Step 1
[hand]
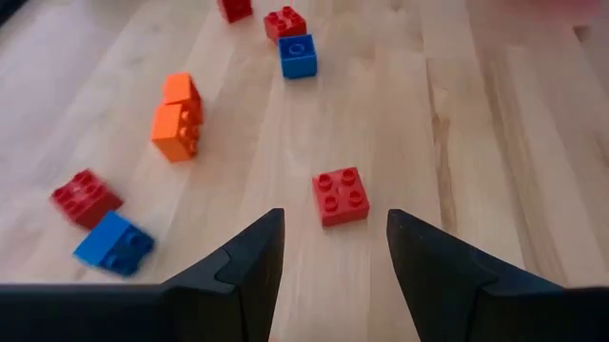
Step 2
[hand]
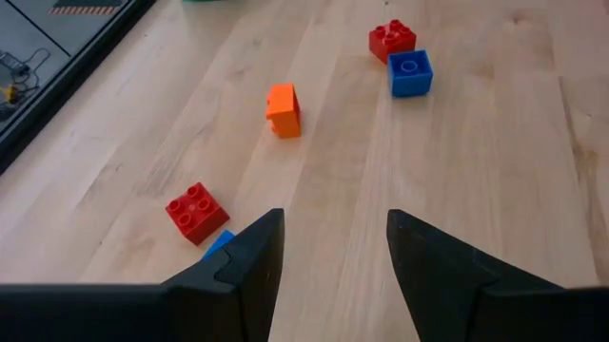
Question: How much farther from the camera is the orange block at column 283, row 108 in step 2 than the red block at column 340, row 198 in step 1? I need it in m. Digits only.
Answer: 0.04

